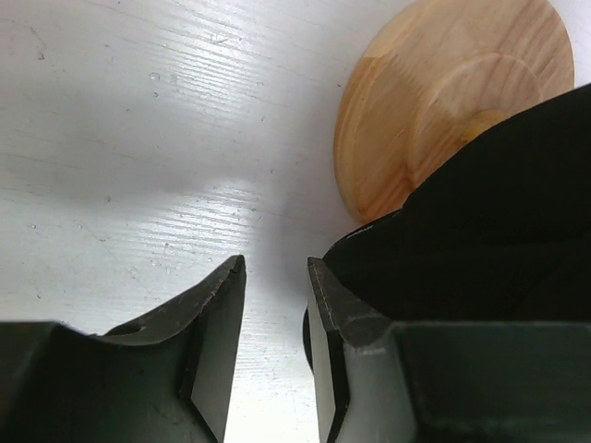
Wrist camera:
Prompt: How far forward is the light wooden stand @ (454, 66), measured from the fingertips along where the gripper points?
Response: Around 9.2 cm.

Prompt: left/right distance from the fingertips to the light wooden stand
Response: Right by 8.7 cm.

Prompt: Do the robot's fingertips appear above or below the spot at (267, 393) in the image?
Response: Above.

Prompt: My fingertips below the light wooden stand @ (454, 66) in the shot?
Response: Yes.

